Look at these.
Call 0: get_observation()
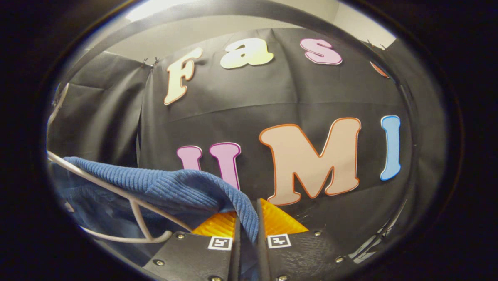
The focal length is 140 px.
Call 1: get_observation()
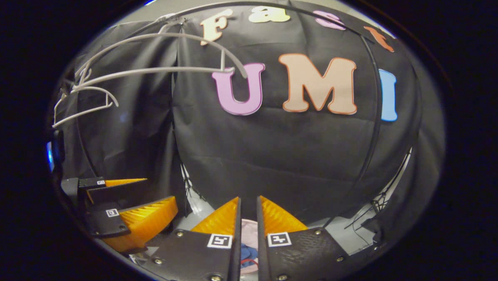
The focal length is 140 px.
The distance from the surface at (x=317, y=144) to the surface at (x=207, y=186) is 75 cm.
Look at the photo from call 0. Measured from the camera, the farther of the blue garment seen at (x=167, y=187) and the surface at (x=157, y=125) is the surface at (x=157, y=125).
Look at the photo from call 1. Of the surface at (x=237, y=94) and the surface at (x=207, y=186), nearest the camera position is the surface at (x=237, y=94).
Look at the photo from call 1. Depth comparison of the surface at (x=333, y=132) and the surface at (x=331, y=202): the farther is the surface at (x=331, y=202).
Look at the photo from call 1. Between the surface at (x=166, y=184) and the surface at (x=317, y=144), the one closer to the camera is the surface at (x=317, y=144).
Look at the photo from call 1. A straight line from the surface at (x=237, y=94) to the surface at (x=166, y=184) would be 78 cm long.
